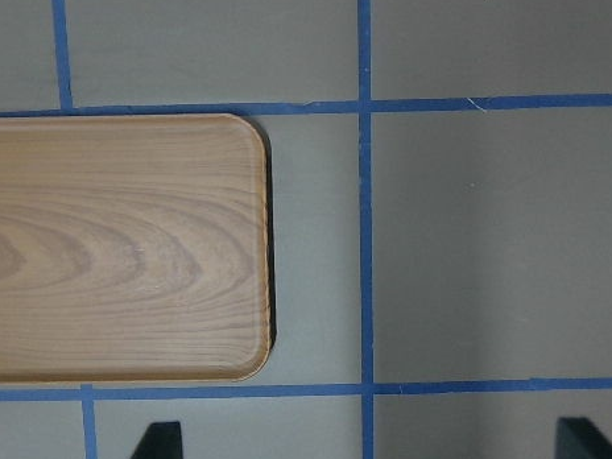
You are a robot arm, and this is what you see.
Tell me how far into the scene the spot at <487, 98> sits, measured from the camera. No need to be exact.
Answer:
49 cm.
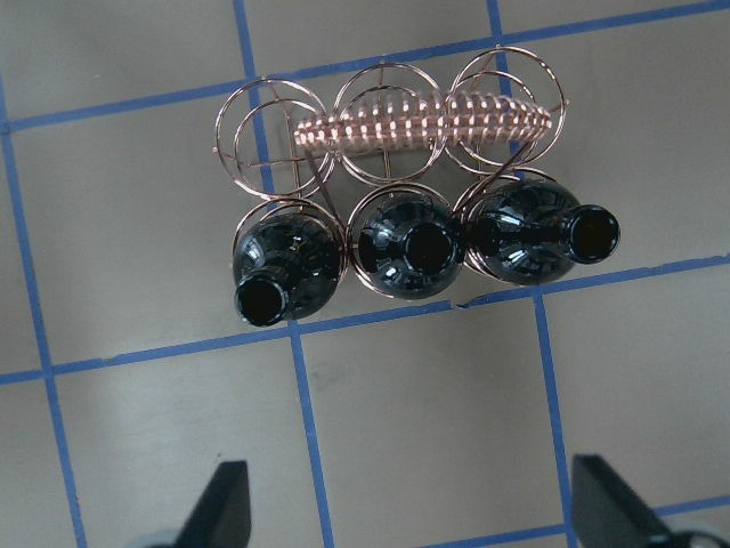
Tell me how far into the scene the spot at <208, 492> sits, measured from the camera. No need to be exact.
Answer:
13 cm.
